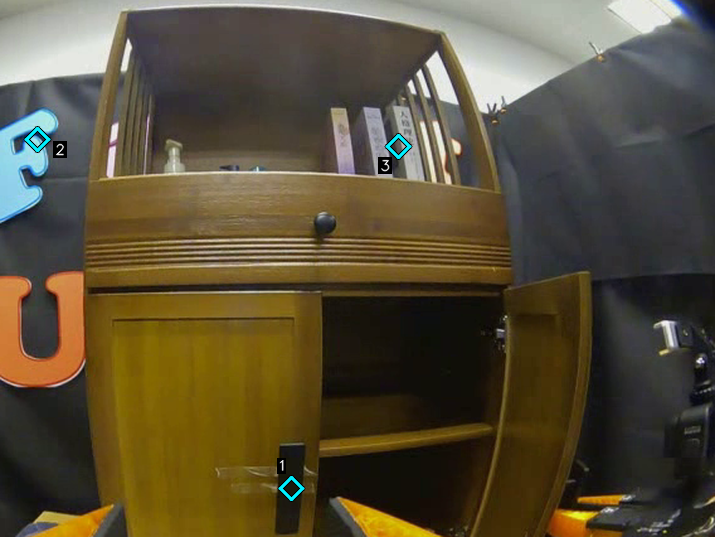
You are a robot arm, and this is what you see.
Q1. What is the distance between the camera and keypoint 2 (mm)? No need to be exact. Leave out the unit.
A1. 745

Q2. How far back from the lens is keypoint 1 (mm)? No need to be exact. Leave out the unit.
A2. 407

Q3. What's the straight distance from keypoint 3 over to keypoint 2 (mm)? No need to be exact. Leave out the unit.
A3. 871

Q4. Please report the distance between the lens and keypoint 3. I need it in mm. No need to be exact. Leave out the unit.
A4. 775

